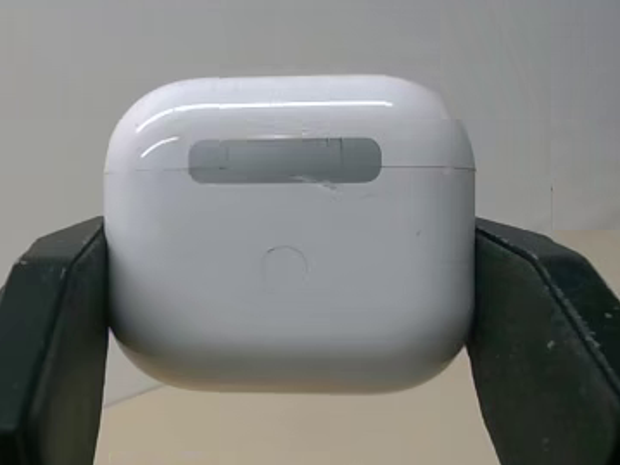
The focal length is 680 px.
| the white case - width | 47mm. |
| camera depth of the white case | 87mm. |
